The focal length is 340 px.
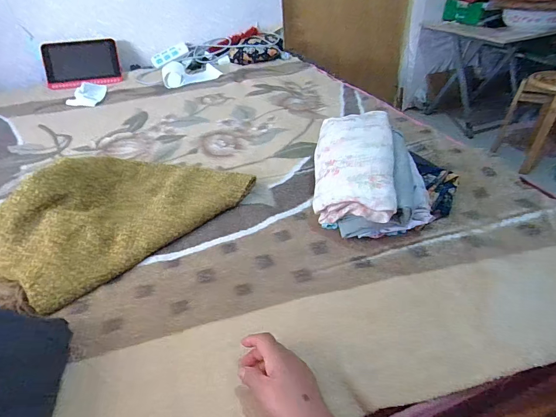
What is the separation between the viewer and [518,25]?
67.69 inches

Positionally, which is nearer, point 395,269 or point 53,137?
point 395,269

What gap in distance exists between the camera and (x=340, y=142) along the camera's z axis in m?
0.706

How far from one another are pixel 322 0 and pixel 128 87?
1257mm

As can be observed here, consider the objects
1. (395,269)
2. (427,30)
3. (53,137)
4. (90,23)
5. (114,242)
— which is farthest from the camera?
(427,30)

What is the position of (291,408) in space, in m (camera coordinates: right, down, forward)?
(0.014, 0.209, 0.353)

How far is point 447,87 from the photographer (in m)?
2.192

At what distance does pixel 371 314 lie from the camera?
52.5cm

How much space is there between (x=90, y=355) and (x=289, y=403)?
1.074 ft

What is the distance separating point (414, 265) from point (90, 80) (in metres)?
1.529

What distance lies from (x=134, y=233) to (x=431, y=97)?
7.259ft

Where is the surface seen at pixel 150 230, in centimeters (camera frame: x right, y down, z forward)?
(-25.3, 4.4, 66.8)

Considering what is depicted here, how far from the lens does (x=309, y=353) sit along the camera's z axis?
0.468 meters

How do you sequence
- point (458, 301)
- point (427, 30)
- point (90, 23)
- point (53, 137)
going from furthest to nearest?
point (427, 30) > point (90, 23) > point (53, 137) > point (458, 301)

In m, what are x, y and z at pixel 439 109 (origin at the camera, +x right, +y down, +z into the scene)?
(1.061, -0.652, 2.216)

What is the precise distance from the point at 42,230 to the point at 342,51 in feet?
7.082

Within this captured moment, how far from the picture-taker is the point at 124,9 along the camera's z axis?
152.0cm

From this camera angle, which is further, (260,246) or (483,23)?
(483,23)

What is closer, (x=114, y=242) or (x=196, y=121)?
(x=114, y=242)

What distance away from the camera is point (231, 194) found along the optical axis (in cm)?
75.5

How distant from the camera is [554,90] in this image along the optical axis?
1.505 m

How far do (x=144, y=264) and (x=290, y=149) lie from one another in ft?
1.621

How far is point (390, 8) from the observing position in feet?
6.804
